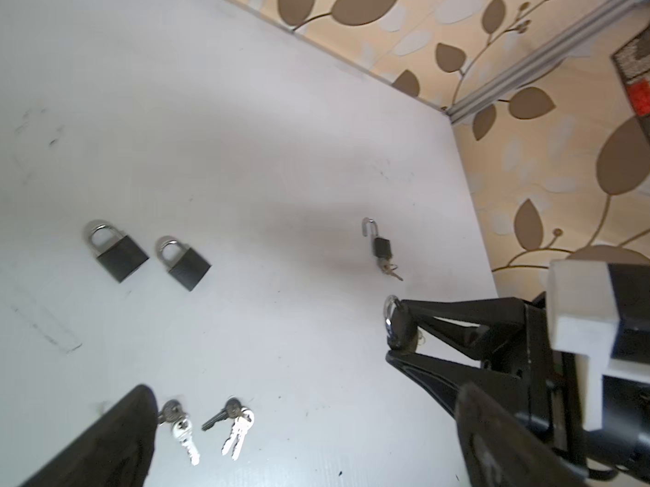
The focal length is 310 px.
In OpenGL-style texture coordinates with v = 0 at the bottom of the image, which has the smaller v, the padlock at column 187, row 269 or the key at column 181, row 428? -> the key
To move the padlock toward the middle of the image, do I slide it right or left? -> right
